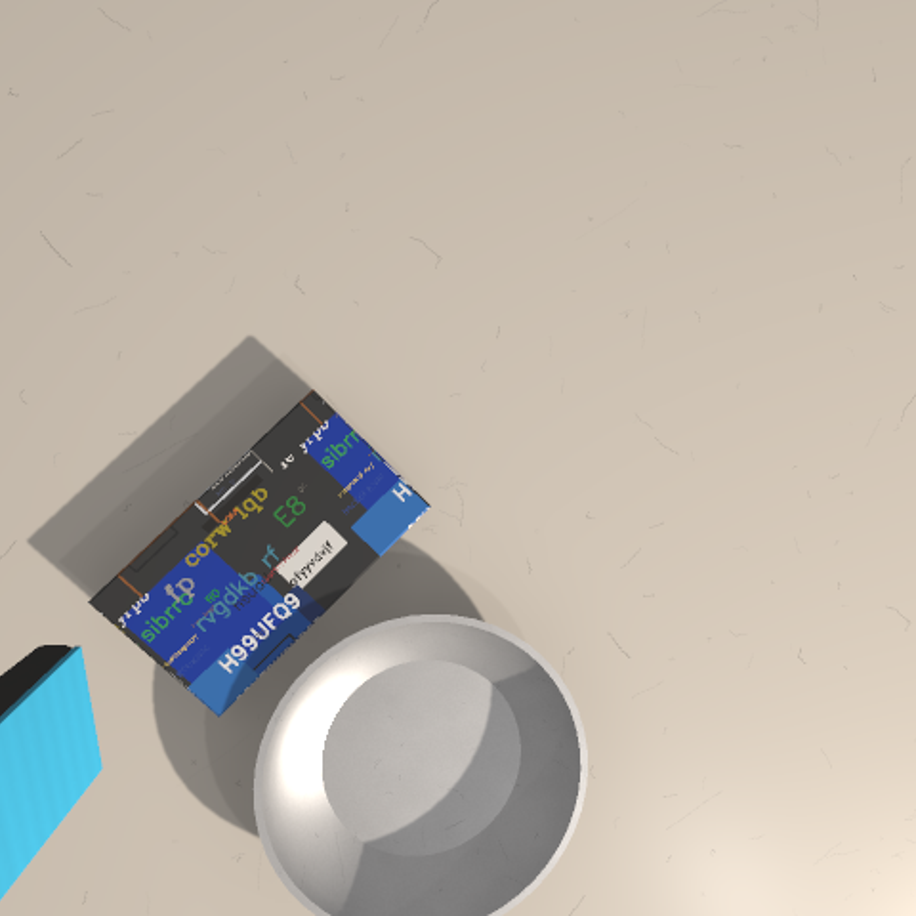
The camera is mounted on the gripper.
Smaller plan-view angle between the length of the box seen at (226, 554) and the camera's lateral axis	45°
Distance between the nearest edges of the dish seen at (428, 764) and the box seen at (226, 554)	1.0 centimeters
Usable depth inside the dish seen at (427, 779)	1.9 centimeters
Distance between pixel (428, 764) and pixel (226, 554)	10.3 centimeters
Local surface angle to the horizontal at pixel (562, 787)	51°
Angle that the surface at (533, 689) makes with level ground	42°
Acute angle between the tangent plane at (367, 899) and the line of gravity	44°
